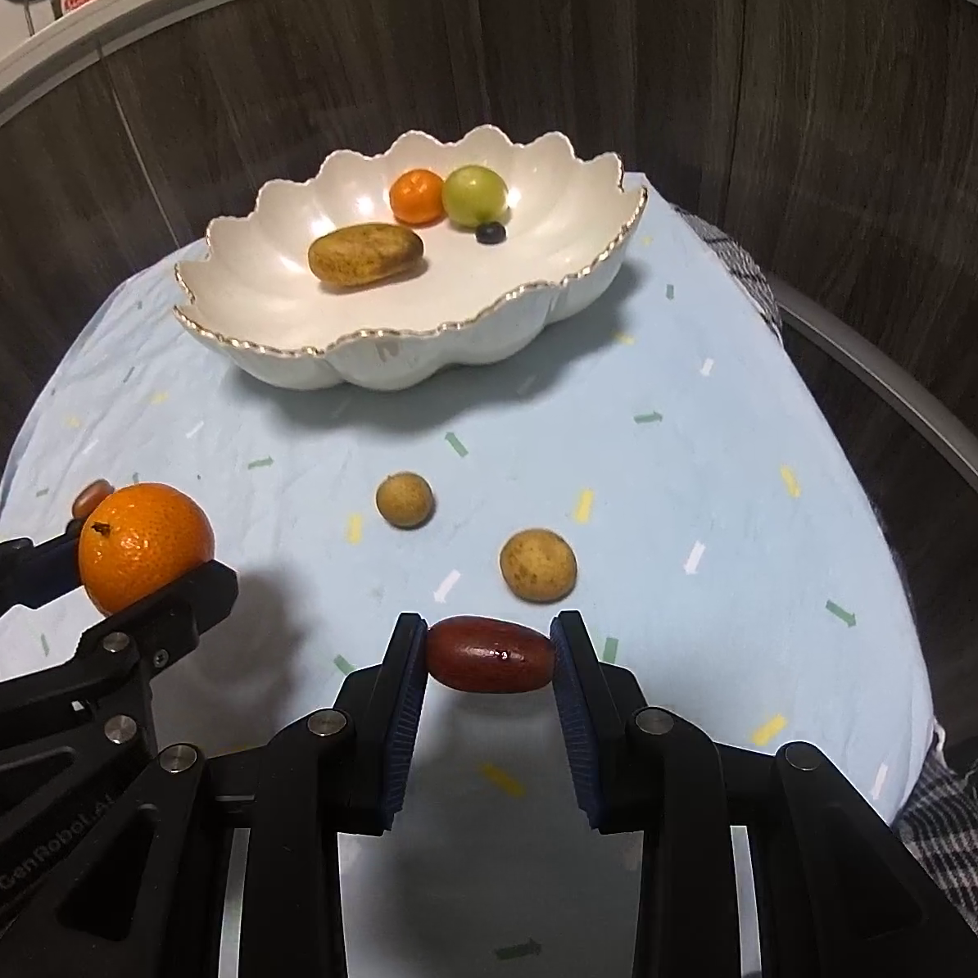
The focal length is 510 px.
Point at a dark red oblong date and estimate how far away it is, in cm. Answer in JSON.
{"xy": [491, 656], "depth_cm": 11.0}
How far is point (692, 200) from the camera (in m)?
0.40
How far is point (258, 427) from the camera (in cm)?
25.8
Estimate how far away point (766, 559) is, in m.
0.18
